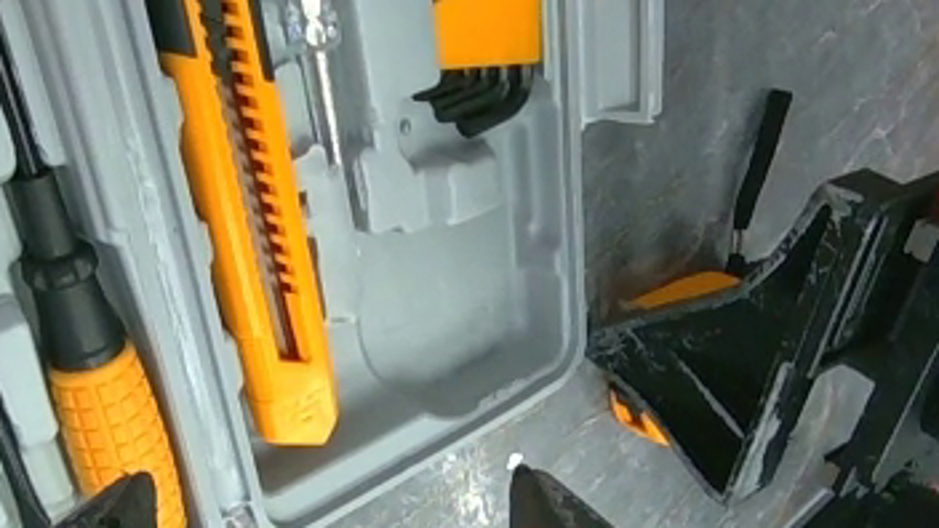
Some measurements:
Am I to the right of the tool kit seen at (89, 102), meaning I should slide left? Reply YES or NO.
YES
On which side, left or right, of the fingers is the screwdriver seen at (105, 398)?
left
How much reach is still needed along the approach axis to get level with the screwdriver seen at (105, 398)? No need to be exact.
6 cm
